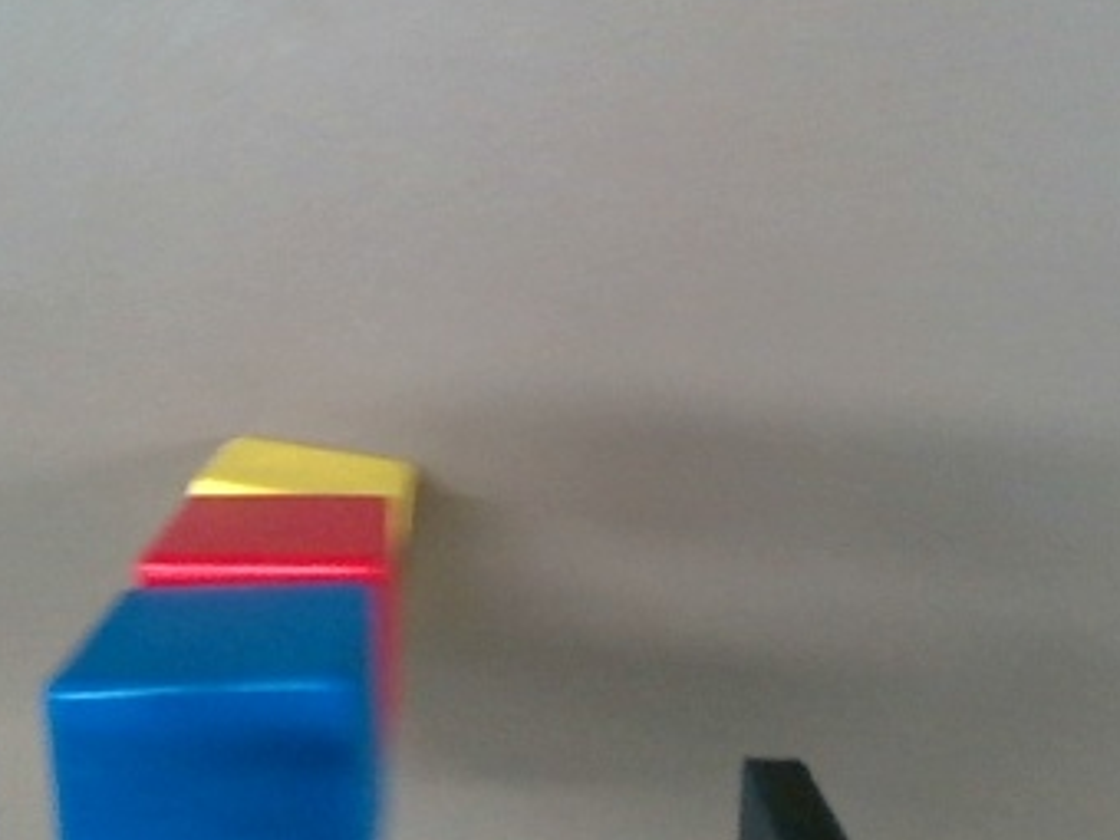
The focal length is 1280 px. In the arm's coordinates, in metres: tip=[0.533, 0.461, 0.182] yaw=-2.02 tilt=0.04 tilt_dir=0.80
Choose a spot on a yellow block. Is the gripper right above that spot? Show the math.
Yellow block: pixel (245, 462)
Spot straight below the gripper: (440, 478)
Offset right in the picture ≈ -0.047 m
Offset up in the picture ≈ 0.011 m
Picture right, in the arm's axes = (cos(yaw), sin(yaw)) = (cos(-2.02), sin(-2.02)) = (-0.434, -0.901)
Picture up, in the arm's axes = (-sin(yaw), cos(yaw)) = (0.901, -0.434)
Move = offset right × picture right + offset up × picture up = -0.047 × (-0.434, -0.901) + 0.011 × (0.901, -0.434) = (0.030, 0.038) m
New position = tip + move = (0.533, 0.461) + (0.030, 0.038) = (0.563, 0.499) m
Distance to move = √(0.030² + 0.038²) = 0.048 m
Lined up (within 0.02 m)? 0.048 ≥ 0.02, so no
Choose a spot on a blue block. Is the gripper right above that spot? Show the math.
Blue block: pixel (209, 719)
Spot straight below the gripper: (440, 478)
Offset right in the picture ≈ -0.030 m
Offset up in the picture ≈ -0.005 m
Picture right, in the arm's axes = (cos(yaw), sin(yaw)) = (cos(-2.02), sin(-2.02)) = (-0.434, -0.901)
Picture up, in the arm's axes = (-sin(yaw), cos(yaw)) = (0.901, -0.434)
Move = offset right × picture right + offset up × picture up = -0.030 × (-0.434, -0.901) + (-0.005) × (0.901, -0.434) = (0.009, 0.029) m
New position = tip + move = (0.533, 0.461) + (0.009, 0.029) = (0.542, 0.490) m
Distance to move = √(0.009² + 0.029²) = 0.030 m
Lined up (within 0.02 m)? 0.030 ≥ 0.02, so no
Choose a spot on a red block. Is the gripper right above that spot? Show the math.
Red block: pixel (232, 538)
Spot straight below the gripper: (440, 478)
Offset right in the picture ≈ -0.039 m
Offset up in the picture ≈ 0.007 m, after correcting for the viewing angle (in raw pixels, the point is below the landing spot)
Picture right, in the arm's axes = (cos(yaw), sin(yaw)) = (cos(-2.02), sin(-2.02)) = (-0.434, -0.901)
Picture up, in the arm's axes = (-sin(yaw), cos(yaw)) = (0.901, -0.434)
Move = offset right × picture right + offset up × picture up = -0.039 × (-0.434, -0.901) + 0.007 × (0.901, -0.434) = (0.023, 0.032) m
New position = tip + move = (0.533, 0.461) + (0.023, 0.032) = (0.556, 0.493) m
Distance to move = √(0.023² + 0.032²) = 0.039 m
Lined up (within 0.02 m)? 0.039 ≥ 0.02, so no
